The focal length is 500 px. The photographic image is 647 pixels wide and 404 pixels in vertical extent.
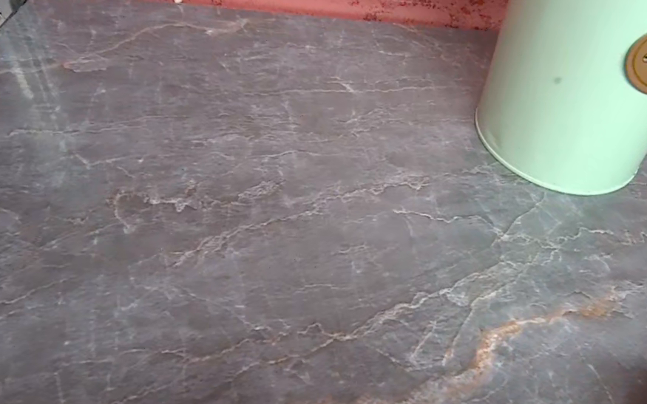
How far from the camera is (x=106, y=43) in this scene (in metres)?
0.358

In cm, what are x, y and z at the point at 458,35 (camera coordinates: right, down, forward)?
(11.1, -12.6, 39.0)

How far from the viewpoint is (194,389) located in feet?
0.658

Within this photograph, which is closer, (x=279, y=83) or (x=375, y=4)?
(x=279, y=83)

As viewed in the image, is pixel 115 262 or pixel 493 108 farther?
pixel 493 108

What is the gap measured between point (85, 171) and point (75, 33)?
0.140 meters

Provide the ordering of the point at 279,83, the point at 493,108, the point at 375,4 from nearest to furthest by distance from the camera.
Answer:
1. the point at 493,108
2. the point at 279,83
3. the point at 375,4

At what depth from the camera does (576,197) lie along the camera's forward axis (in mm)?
273

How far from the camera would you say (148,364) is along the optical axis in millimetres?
207

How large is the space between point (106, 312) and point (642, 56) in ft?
0.849

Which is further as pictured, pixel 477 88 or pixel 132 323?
pixel 477 88

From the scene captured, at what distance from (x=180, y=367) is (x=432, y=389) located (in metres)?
0.101

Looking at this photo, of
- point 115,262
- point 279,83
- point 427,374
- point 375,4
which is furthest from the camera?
point 375,4

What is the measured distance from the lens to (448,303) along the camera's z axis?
0.745ft

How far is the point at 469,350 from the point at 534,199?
0.103m

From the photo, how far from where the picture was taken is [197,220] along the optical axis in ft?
0.840

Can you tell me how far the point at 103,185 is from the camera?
27.1 centimetres

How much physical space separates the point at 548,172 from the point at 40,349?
0.841 ft

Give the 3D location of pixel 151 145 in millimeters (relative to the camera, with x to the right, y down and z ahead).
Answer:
(-95, -30, 292)

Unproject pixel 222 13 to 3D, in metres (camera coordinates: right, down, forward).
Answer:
(-0.076, -0.137, 0.392)

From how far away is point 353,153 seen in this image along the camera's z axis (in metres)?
0.292

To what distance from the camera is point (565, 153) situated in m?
0.260

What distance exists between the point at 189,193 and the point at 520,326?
175mm
